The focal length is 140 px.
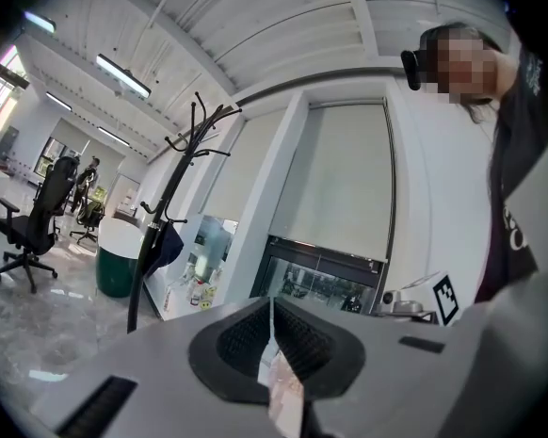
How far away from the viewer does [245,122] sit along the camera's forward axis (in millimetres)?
1743

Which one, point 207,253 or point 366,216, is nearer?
point 366,216

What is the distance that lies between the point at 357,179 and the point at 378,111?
80.6 centimetres

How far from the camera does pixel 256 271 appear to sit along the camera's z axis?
0.967 metres

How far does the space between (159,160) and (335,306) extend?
510.7cm

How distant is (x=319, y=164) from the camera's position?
1.021 m

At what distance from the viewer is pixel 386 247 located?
0.639 meters

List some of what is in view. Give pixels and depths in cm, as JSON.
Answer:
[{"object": "dark blue cap", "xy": [164, 250], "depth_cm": 55.0}, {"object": "coat rack", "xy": [168, 187], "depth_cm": 56.6}]

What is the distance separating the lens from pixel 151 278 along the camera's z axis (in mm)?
1297

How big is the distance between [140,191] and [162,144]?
1612 millimetres

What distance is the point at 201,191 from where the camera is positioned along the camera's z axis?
1.439 m

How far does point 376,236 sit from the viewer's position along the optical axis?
68.6 cm

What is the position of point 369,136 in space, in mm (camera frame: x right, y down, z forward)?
(739, -650, 904)

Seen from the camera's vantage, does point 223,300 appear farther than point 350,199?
No

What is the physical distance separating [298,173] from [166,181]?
2788 mm

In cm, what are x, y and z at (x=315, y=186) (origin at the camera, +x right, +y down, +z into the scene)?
(29.5, -23.4, 97.2)

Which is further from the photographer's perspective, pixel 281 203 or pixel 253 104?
pixel 253 104

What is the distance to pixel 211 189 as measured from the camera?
1481 millimetres
